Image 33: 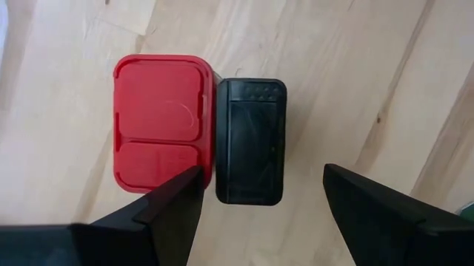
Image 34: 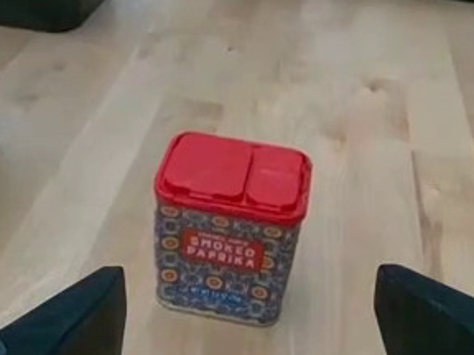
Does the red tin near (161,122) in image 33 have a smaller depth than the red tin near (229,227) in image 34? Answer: Yes.
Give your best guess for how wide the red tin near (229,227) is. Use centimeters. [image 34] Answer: 6.1
